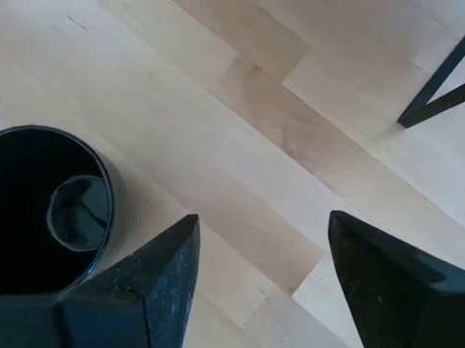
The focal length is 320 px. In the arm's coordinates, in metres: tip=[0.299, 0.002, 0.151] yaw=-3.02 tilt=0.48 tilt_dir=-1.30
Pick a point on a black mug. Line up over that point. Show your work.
Black mug: at (28, 217)
Going straight down, the gripper lands at: (261, 217)
Gap right in the picture ≈ -0.185 m
Gap up in the picture ≈ -0.001 m
Picture right, in the arm's axes = (cos(yaw), sin(yaw)) = (cos(-3.02), sin(-3.02)) = (-0.993, -0.121)
Picture up, in the arm's axes = (-sin(yaw), cos(yaw)) = (0.121, -0.993)
Move = gap right · picture right + gap up · picture up = -0.185 · (-0.993, -0.121) + (-0.001) · (0.121, -0.993) = (0.184, 0.023) m
New position = tip + move = (0.299, 0.002) + (0.184, 0.023) = (0.483, 0.025) m
Length of the move = √(0.184² + 0.023²) = 0.185 m
Lined up before the move (within 0.02 m)? 0.185 ≥ 0.02, so no
